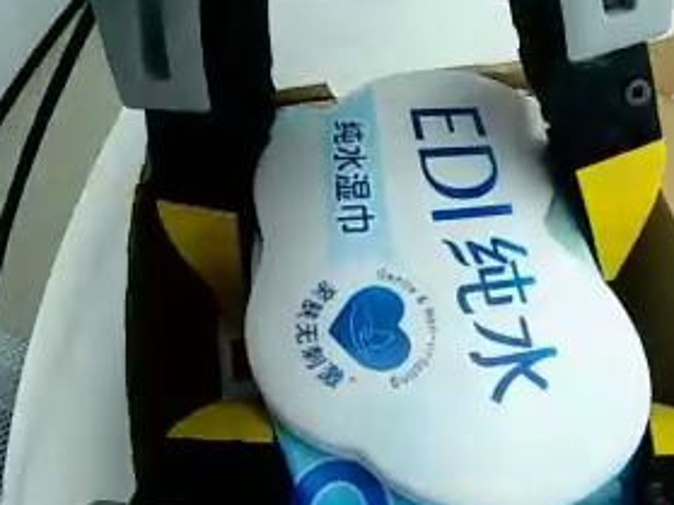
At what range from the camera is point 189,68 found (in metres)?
0.086

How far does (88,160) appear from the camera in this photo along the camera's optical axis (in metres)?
1.341

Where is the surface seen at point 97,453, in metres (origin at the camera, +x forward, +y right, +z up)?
(0.196, -0.108, -0.089)

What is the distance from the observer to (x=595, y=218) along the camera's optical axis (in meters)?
0.095

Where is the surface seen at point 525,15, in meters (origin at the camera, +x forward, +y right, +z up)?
(0.079, 0.032, 0.042)

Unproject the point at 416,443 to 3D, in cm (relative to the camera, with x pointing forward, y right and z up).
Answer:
(7.9, 1.1, -3.1)

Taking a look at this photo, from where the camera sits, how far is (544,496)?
0.071 meters

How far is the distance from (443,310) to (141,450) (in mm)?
88

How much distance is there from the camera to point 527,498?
72 millimetres

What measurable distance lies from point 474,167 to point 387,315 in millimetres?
39

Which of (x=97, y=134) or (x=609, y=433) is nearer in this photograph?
(x=609, y=433)

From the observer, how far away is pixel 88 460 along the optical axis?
19.4 cm

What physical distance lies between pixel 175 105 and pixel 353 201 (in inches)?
1.61

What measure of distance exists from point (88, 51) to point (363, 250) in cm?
183.5

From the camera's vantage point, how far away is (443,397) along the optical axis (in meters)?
0.082

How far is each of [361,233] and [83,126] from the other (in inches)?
61.34

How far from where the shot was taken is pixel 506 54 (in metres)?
0.277

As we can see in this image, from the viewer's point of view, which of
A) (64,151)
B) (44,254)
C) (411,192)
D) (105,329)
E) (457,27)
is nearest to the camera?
(411,192)

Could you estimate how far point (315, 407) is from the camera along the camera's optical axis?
0.085 m

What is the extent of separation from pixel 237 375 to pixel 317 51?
0.646ft

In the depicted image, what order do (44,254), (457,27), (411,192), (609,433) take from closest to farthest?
(609,433) → (411,192) → (457,27) → (44,254)

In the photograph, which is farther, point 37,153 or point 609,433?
point 37,153

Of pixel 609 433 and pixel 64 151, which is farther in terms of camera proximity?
pixel 64 151
